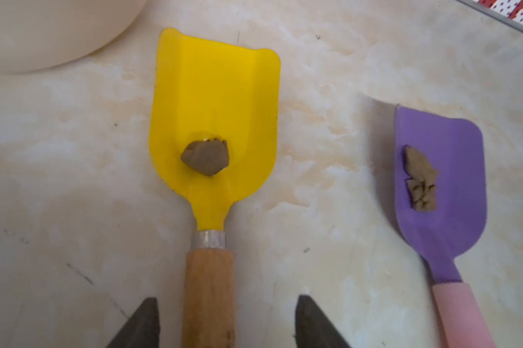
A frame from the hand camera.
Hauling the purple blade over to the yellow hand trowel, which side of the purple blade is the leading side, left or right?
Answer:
left
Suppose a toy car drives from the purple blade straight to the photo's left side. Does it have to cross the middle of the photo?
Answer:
yes
